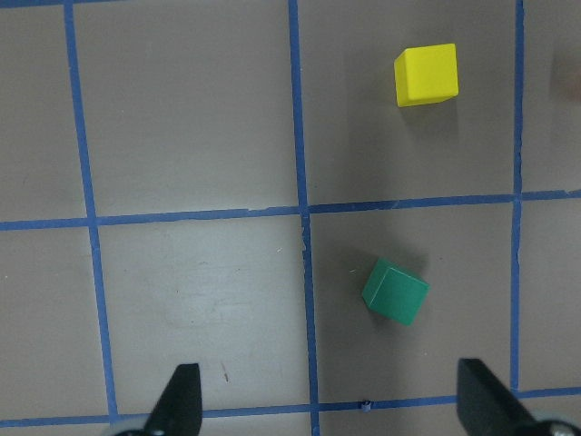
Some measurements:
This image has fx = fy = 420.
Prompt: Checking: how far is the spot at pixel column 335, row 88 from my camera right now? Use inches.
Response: Looks like 18.1 in.

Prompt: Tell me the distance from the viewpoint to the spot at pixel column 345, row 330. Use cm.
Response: About 49.4 cm.

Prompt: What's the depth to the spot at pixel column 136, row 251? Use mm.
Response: The spot at pixel column 136, row 251 sits about 480 mm away.

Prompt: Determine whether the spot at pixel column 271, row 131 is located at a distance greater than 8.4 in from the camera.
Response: yes

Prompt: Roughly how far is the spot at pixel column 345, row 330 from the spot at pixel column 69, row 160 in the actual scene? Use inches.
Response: That's roughly 14.5 in.

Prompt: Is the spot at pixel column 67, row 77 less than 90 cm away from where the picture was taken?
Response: yes

